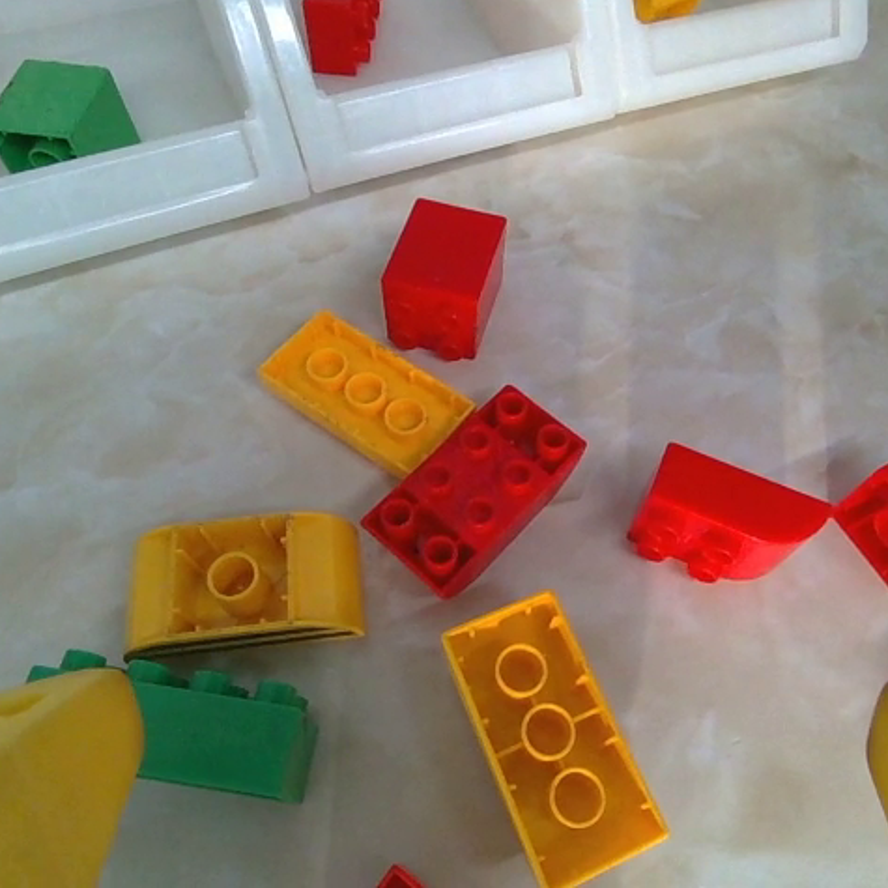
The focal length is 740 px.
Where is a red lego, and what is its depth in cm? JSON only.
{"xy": [472, 486], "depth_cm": 21.0}
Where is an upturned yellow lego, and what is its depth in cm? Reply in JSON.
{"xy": [552, 735], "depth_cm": 18.0}
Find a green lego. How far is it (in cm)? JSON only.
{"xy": [219, 731], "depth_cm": 16.5}
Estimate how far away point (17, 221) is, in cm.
22.5
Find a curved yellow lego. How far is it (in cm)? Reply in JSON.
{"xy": [245, 587], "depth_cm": 20.2}
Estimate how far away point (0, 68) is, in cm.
31.1
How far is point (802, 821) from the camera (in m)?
0.190
